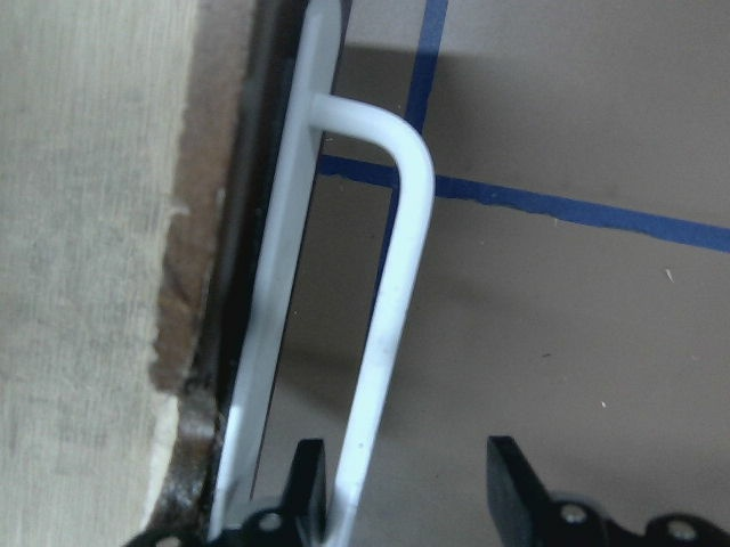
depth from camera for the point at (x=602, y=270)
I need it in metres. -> About 0.239 metres from the camera.
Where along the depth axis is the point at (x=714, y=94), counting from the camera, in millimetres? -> Estimated at 218 millimetres.
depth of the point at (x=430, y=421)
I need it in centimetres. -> 26.9 centimetres or so.
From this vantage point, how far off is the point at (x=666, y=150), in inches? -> The camera is 8.9 inches from the point at (x=666, y=150).
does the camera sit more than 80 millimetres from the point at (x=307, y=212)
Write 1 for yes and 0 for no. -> 1
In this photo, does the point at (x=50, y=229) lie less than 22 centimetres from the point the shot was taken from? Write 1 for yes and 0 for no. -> 1
